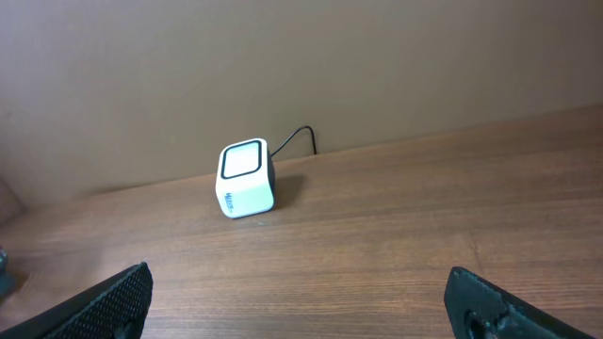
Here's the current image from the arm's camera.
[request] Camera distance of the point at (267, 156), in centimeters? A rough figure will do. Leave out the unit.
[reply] 51
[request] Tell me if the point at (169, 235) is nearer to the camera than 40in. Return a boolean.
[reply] True
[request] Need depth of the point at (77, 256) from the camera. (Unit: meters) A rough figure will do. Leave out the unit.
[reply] 0.54
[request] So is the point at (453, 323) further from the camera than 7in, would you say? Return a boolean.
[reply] False
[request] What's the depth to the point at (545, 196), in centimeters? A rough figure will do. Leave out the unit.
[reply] 35
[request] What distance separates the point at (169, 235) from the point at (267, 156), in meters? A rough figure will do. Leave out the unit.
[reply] 0.21
